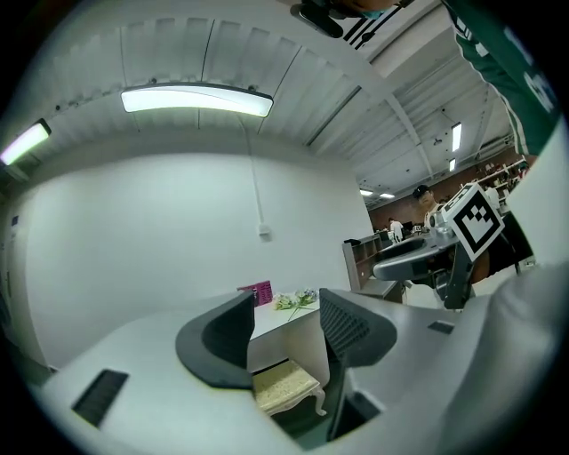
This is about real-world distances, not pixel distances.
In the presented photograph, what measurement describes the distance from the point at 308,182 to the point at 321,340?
1.536 metres

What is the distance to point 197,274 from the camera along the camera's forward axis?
0.843 meters

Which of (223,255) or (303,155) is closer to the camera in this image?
(223,255)

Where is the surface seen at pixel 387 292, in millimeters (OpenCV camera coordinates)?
(1105, 731, 1156)

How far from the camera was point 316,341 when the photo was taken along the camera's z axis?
657 millimetres

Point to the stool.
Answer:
(282,384)

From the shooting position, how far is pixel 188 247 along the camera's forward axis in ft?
2.823

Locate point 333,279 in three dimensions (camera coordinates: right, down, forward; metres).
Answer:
(0.540, 0.599, 1.377)

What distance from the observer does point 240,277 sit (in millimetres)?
976

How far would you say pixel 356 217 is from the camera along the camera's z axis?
1.854m

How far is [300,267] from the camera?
1.233 meters

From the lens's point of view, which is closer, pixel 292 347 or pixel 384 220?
pixel 292 347

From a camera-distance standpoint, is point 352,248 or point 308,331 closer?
point 308,331

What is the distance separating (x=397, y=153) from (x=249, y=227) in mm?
3242

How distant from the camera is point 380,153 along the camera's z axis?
213.1 cm

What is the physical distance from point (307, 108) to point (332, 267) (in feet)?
5.946

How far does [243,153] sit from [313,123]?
0.970 meters

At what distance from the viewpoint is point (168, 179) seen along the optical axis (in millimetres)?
885
